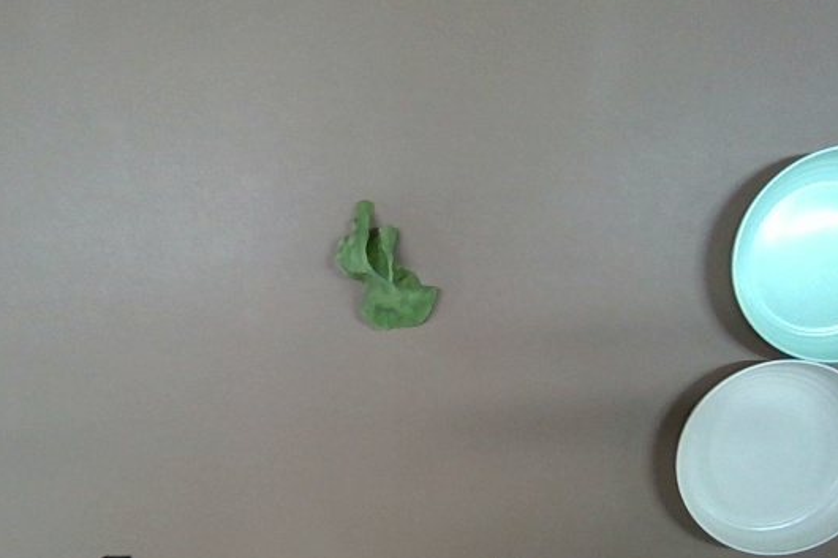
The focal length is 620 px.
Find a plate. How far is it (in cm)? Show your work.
Pixel: (766, 456)
Edge pixels: (766, 362), (766, 554)
Size in the image = 554 - 362 = 192 px
Actual size ≈ 19.6 cm
Depth = focal length · actual size / size in the image = 620 · 19.6 / 192 = 63.3 cm
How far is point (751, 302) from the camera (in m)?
0.576
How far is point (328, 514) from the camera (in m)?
0.645
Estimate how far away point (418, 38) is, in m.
0.568
